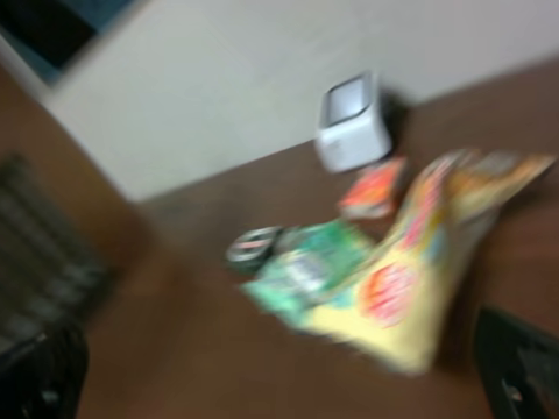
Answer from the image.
How much farther the point at (142,71) is than the point at (494,333) from the camera: 66.8 cm.
In the depth comparison of the point at (57,89) and the point at (433,129), the closer one is the point at (433,129).
Looking at the point at (191,307) and the point at (530,219), the one further back is the point at (191,307).
